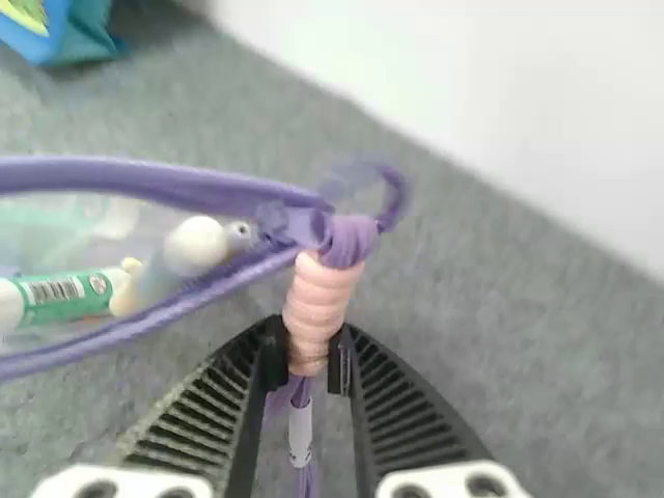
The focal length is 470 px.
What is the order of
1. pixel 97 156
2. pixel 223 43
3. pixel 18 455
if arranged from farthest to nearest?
pixel 223 43 → pixel 97 156 → pixel 18 455

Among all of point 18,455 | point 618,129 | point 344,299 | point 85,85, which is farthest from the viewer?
point 85,85

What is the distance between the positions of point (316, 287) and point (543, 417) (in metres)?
0.240

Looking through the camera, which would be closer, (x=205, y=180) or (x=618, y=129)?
(x=205, y=180)

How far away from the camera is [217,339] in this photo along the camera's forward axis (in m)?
0.288

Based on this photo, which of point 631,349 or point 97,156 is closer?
point 631,349

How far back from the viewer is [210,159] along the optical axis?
373mm

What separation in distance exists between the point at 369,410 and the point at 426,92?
1.122ft

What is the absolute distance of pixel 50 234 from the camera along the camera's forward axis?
12.33 inches

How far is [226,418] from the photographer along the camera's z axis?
89 millimetres

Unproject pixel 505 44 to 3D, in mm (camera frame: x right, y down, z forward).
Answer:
(115, -144, 330)

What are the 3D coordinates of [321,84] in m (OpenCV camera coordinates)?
(-0.021, -0.157, 0.446)

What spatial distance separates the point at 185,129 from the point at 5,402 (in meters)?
0.234

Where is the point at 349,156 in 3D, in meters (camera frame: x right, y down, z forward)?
(0.005, -0.079, 0.396)

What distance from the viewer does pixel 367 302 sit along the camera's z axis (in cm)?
31.7

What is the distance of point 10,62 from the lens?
1.350ft

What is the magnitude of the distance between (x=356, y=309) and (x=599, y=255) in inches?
8.00

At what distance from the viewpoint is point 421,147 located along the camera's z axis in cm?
41.5

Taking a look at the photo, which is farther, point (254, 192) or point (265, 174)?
point (265, 174)

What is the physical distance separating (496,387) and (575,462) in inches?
2.29

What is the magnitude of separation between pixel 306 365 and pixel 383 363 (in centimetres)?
2.3

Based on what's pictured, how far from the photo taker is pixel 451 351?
0.305m

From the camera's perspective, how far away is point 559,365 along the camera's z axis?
30.9 centimetres
